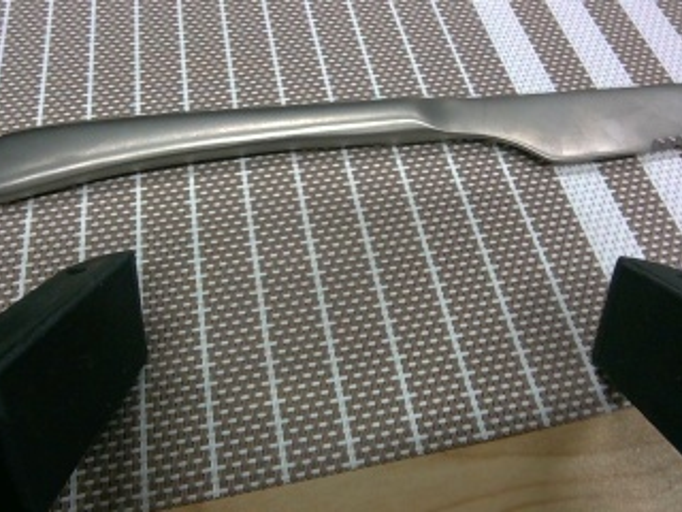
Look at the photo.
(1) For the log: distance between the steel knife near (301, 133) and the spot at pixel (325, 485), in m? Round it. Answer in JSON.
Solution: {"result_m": 0.08}
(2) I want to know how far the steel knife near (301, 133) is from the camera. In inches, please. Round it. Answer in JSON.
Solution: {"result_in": 5}
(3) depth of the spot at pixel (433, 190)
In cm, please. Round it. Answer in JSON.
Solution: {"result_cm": 11}
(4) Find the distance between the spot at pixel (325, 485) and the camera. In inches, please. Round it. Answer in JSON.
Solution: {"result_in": 3}
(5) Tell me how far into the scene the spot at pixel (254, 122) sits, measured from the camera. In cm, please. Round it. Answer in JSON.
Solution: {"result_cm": 11}
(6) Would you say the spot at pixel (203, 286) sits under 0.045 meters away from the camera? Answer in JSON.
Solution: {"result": false}
